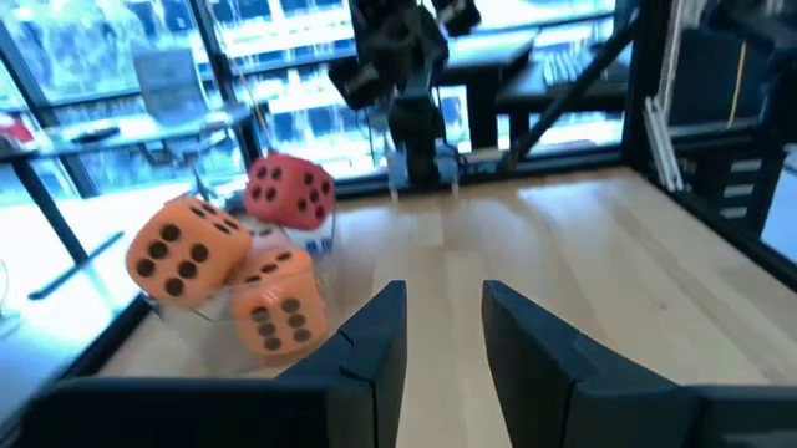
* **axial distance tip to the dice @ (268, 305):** 23.2 cm.
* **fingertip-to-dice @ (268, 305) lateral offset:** Left 13.7 cm.
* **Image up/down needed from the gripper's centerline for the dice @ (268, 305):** Down.
